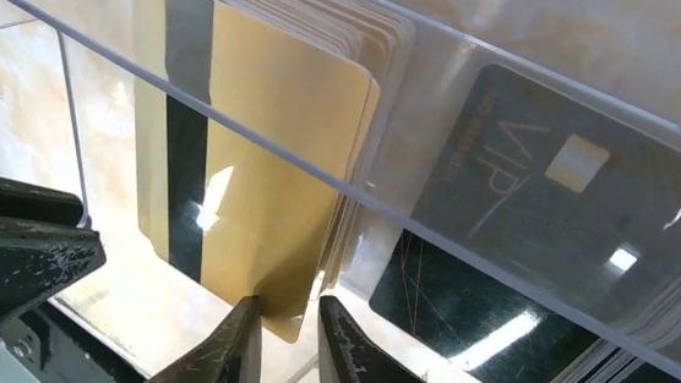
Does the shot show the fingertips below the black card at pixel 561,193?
yes

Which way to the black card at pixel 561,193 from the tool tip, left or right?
right

